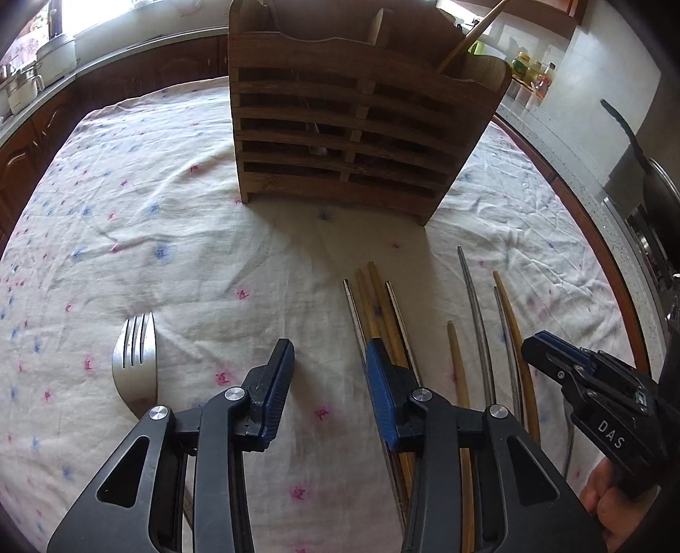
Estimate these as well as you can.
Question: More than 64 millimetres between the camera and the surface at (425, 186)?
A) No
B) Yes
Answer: B)

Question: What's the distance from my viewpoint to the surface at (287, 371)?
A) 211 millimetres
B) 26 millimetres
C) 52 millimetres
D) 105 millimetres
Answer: D)

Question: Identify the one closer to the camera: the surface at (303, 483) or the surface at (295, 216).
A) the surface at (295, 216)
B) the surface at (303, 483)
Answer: B)

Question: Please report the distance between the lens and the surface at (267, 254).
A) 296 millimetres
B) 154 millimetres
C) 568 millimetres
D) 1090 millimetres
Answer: B)

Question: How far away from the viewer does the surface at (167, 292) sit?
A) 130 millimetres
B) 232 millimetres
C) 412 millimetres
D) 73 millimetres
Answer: A)

